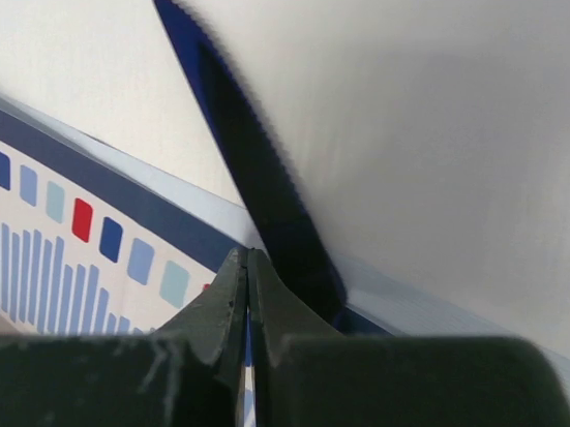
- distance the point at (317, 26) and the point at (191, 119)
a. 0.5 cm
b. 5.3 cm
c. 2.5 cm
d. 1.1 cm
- b
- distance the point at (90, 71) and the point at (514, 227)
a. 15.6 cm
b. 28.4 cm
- a
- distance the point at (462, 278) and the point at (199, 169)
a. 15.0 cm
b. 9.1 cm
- b
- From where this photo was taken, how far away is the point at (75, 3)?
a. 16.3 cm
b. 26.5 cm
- a
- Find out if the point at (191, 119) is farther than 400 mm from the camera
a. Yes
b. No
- b
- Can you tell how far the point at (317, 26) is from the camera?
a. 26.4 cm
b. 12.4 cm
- b
